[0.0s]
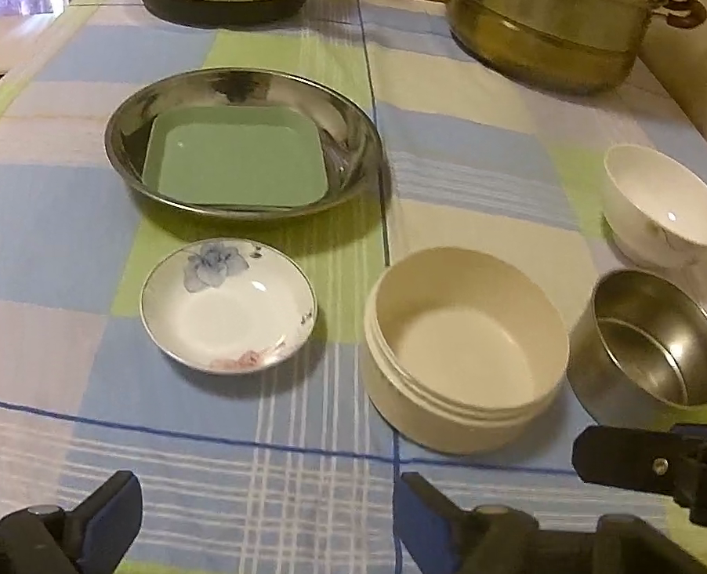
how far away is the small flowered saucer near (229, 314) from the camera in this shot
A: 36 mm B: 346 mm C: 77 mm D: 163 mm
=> B: 346 mm
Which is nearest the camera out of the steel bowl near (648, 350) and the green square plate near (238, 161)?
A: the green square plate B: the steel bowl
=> B: the steel bowl
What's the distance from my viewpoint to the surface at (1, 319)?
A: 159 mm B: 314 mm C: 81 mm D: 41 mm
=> B: 314 mm
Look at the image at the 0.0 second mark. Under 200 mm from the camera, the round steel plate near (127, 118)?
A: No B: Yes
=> A: No
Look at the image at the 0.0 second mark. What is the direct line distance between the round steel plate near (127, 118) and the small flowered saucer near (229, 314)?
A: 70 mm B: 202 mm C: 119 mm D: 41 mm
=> B: 202 mm
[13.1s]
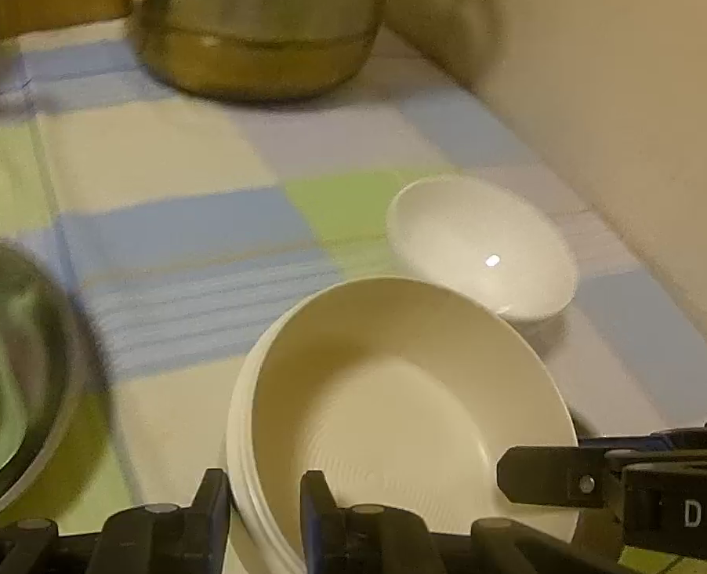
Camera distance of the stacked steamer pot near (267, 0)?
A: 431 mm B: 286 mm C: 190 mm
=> A: 431 mm
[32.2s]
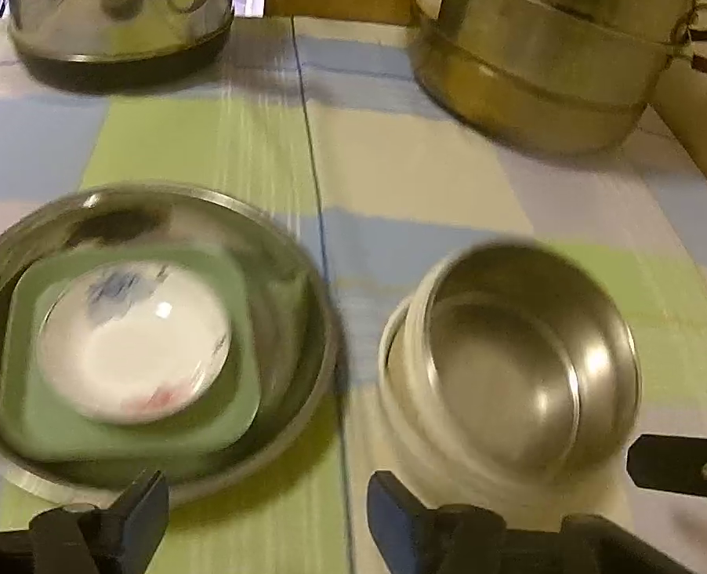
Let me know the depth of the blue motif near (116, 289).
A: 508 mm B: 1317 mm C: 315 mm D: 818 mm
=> C: 315 mm
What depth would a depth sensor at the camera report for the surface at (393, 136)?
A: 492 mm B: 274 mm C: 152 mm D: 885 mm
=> A: 492 mm
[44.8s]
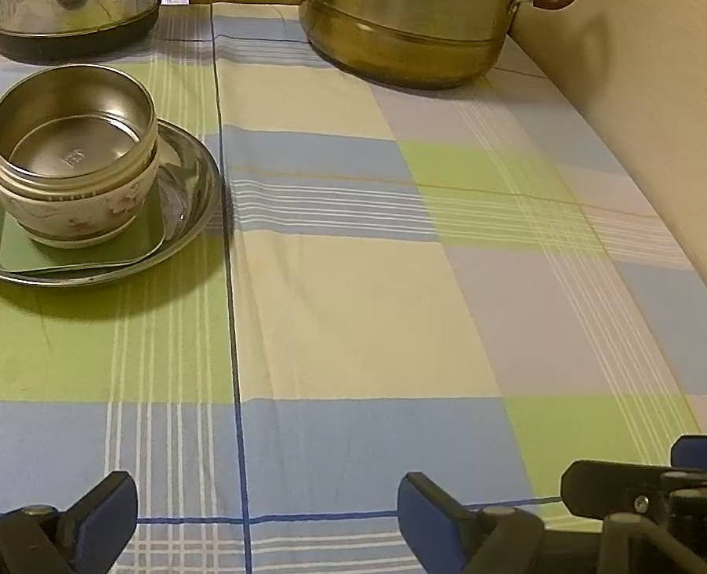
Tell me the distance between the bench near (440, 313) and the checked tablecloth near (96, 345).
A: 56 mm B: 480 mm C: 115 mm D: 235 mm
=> D: 235 mm
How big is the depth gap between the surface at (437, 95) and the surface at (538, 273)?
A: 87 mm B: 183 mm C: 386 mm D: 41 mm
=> B: 183 mm
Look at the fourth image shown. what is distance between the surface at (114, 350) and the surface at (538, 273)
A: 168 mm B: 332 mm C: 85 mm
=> B: 332 mm
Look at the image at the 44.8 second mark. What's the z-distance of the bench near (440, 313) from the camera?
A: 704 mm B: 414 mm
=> B: 414 mm
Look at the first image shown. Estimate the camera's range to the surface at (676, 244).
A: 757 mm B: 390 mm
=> B: 390 mm
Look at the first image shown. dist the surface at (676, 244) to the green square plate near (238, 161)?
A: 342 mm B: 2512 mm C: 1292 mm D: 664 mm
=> A: 342 mm
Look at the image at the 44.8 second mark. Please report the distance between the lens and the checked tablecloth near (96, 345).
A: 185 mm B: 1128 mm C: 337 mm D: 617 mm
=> C: 337 mm
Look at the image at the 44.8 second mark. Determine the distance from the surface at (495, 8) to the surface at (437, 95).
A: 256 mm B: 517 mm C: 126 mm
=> C: 126 mm
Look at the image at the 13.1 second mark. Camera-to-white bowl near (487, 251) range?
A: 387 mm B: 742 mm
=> A: 387 mm
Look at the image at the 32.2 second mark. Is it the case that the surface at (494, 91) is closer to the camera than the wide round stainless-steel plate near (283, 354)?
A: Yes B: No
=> B: No
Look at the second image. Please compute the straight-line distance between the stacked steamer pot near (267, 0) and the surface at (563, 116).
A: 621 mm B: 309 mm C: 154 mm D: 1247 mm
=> B: 309 mm
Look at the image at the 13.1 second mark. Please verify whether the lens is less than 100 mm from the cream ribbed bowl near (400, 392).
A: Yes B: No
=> B: No
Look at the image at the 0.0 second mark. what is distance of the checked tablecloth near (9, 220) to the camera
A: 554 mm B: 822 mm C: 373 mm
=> C: 373 mm
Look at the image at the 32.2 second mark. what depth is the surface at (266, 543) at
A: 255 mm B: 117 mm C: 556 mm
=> A: 255 mm
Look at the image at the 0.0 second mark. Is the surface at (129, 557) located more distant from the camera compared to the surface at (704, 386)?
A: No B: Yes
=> A: No
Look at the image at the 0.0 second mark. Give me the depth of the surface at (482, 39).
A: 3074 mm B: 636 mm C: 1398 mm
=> B: 636 mm
